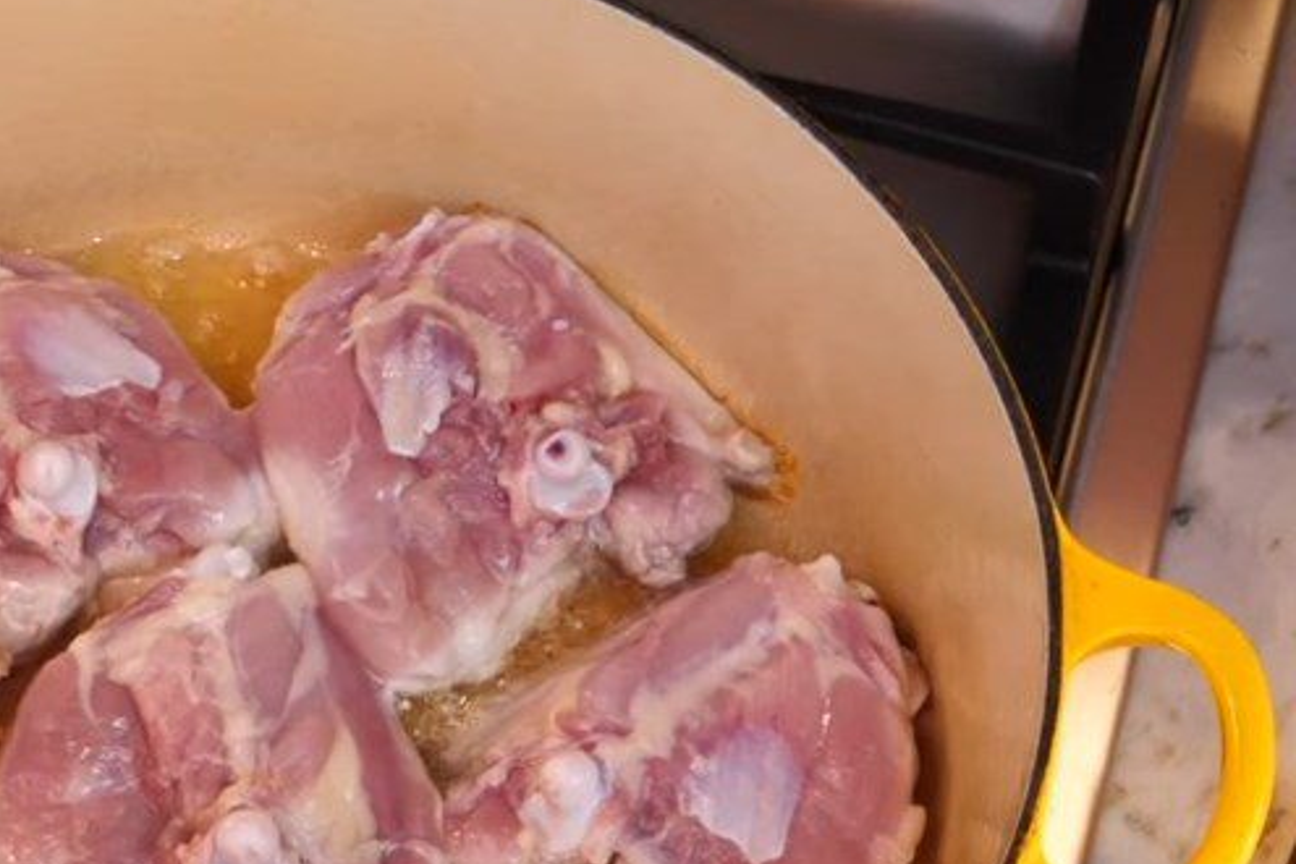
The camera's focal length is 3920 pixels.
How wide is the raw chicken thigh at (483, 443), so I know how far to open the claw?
Around 10.1 centimeters.
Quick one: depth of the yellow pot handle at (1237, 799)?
Around 72.4 centimeters.
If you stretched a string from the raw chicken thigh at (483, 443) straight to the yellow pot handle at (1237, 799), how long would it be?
Around 20.8 centimeters.
